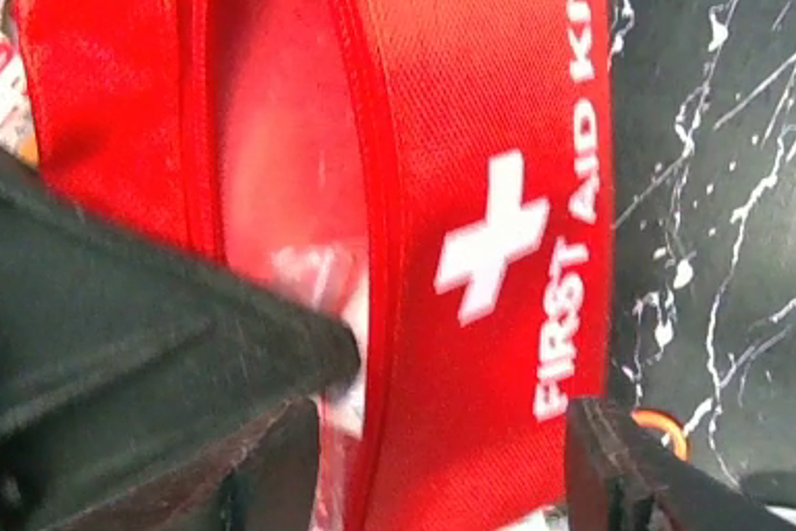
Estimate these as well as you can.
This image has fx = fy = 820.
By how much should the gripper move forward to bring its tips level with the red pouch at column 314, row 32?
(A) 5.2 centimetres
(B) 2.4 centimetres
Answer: A
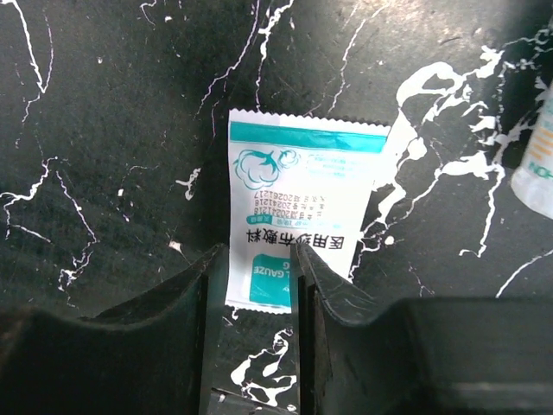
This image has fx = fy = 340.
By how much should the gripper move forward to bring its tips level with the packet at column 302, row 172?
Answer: 1.7 centimetres
